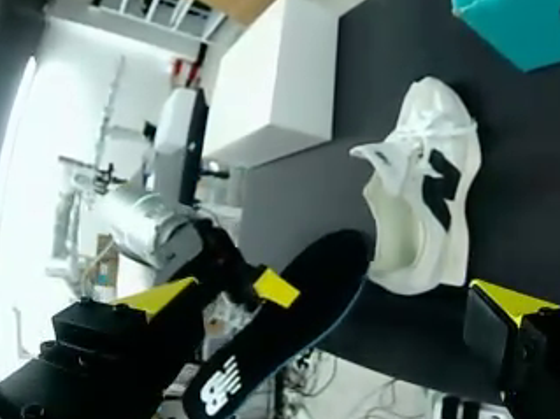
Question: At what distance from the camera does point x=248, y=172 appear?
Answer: 105 centimeters

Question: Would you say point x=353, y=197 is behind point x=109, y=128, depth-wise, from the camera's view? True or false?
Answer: false

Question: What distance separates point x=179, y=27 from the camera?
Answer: 452 centimeters

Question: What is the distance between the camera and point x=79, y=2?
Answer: 400 centimeters

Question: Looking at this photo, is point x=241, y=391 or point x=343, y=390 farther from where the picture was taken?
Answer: point x=343, y=390

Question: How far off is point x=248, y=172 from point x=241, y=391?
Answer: 79 centimeters

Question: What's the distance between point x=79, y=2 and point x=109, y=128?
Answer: 211 centimeters

